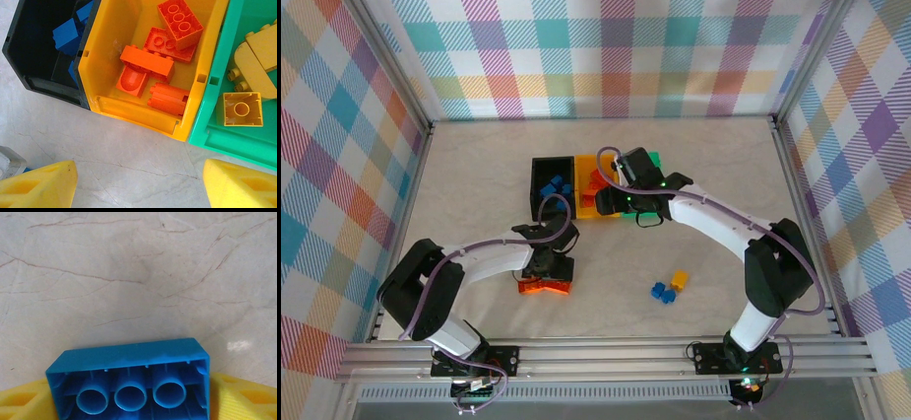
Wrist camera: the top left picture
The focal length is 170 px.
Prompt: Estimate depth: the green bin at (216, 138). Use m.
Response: It's about 0.160 metres away.

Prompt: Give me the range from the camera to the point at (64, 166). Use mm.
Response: I'd say 81 millimetres.

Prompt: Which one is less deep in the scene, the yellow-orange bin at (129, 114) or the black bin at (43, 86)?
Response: The yellow-orange bin is closer.

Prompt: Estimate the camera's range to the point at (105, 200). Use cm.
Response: Its depth is about 22.9 centimetres.

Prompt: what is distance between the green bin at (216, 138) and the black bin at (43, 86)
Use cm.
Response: Roughly 22.8 centimetres.

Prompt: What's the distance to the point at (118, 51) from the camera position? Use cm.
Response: I'd say 21.1 centimetres.

